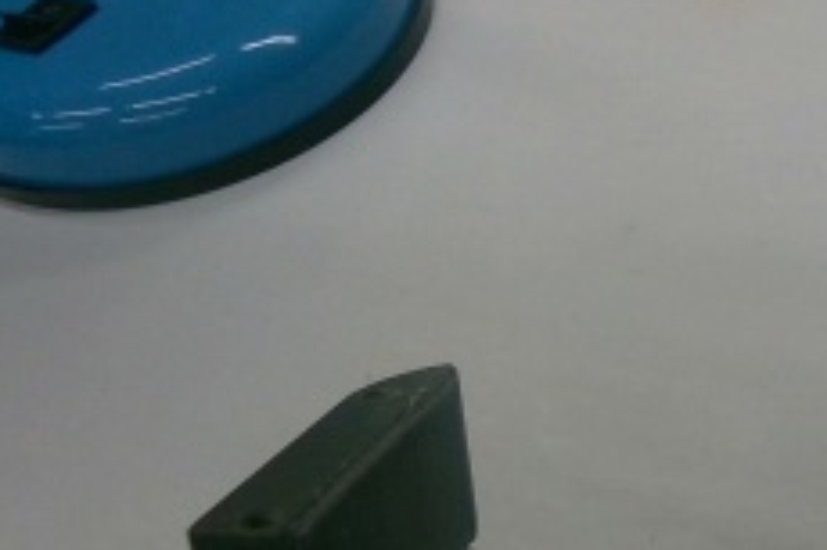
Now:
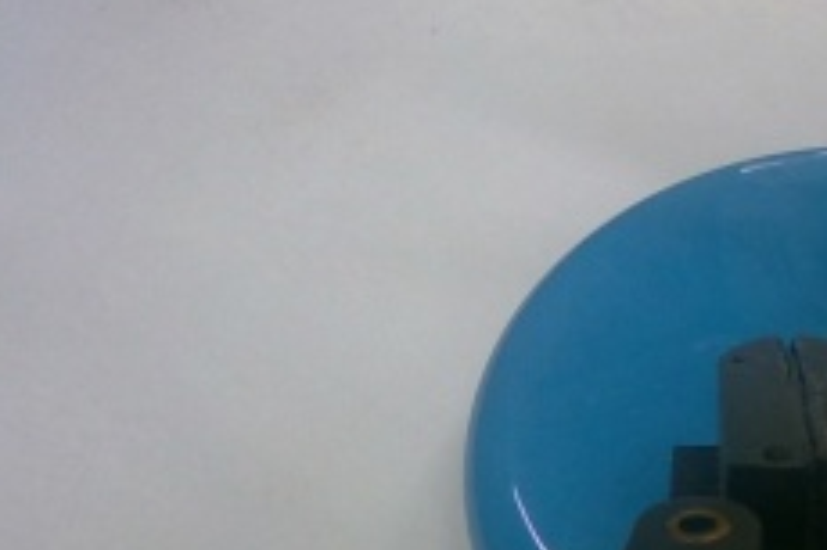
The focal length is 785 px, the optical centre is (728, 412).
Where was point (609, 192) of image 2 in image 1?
out of view
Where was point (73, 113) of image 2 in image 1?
out of view
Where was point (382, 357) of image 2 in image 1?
out of view
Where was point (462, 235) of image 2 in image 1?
out of view
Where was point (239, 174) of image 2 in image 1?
out of view
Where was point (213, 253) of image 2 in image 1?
out of view
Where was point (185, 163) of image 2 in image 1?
out of view
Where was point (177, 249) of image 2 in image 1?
out of view
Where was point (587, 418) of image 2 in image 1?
out of view
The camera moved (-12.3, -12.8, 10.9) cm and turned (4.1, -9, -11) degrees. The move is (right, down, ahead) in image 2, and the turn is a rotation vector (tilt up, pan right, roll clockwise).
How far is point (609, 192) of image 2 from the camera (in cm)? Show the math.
Match in image 1: out of view, so can't triangulate
Depth ≈ 20.4 cm
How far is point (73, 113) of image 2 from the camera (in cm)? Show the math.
Match in image 1: out of view, so can't triangulate
Depth ≈ 25.2 cm
